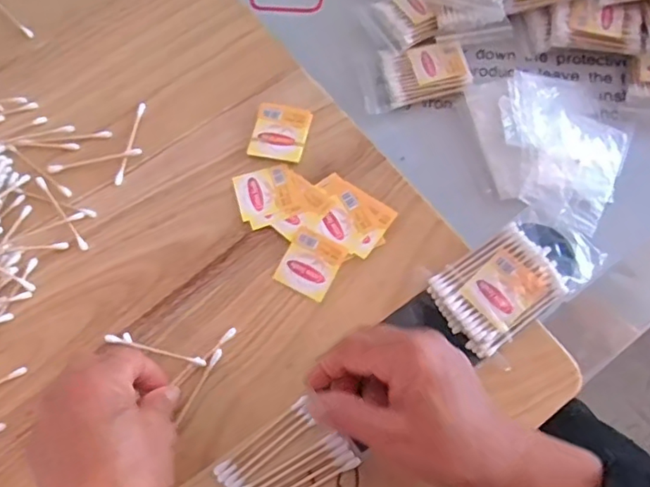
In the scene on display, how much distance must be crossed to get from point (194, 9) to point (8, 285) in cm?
26.2

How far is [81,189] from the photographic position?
0.42m

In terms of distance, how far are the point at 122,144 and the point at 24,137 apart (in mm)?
77

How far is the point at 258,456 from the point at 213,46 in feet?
1.04

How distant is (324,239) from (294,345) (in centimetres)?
7.8

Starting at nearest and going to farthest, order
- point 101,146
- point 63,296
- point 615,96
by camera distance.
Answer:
point 63,296 < point 101,146 < point 615,96

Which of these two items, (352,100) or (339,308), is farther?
(352,100)

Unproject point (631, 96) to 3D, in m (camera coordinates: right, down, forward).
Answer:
(0.262, -0.125, 0.480)

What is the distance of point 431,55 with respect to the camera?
499 mm

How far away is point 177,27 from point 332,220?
0.704 feet

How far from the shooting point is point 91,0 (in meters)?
0.49

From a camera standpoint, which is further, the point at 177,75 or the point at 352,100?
the point at 352,100

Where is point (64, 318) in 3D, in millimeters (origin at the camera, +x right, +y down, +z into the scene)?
(-180, 52, 387)

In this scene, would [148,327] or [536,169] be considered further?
[536,169]

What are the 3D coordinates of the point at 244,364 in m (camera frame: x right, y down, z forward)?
(-0.053, 0.081, 0.369)

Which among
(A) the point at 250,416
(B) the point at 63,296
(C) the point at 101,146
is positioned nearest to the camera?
(A) the point at 250,416

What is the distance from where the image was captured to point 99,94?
1.495 ft

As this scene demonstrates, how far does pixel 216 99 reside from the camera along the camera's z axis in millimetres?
448

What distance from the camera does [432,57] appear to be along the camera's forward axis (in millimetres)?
498

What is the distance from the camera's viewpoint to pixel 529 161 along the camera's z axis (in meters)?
0.45

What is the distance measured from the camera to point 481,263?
0.37 metres

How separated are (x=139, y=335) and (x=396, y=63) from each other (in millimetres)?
314

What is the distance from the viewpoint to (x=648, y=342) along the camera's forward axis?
2.820 ft
